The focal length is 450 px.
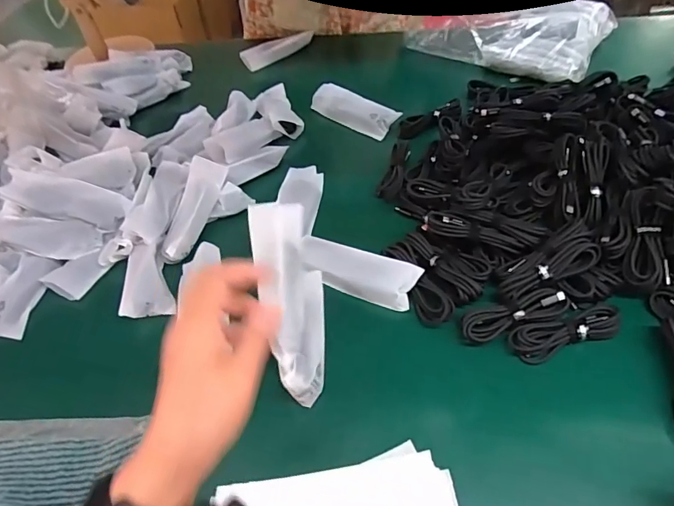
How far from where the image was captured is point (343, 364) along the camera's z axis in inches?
20.14

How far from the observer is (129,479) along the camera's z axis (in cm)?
24.6

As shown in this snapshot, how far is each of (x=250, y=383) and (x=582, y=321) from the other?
13.81 inches

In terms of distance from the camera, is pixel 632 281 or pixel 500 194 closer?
pixel 632 281

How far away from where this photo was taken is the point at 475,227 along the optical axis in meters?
0.512

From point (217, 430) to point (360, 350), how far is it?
0.907ft

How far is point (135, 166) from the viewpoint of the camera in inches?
23.90

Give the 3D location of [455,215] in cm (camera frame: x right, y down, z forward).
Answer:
(13.8, -4.4, 52.6)

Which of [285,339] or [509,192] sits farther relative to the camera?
[509,192]

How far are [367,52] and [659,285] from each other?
803 millimetres

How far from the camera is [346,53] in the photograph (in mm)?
1015

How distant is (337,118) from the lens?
2.479 ft

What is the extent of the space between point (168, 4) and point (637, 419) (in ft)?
7.454

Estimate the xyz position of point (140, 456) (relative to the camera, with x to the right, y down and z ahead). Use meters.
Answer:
(-0.110, 0.114, 0.251)

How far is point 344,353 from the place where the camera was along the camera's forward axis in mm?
513

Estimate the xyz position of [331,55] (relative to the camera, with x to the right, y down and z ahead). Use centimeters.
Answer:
(-1.3, -44.0, 99.9)

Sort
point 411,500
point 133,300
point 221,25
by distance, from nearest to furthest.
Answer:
point 411,500 → point 133,300 → point 221,25

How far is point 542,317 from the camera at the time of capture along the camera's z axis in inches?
18.08

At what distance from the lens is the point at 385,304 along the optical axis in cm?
50.0

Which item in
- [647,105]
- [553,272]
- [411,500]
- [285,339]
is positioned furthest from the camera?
[647,105]

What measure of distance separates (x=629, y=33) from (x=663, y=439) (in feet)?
7.974

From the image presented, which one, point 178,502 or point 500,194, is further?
point 500,194

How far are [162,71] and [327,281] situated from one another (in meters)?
0.573
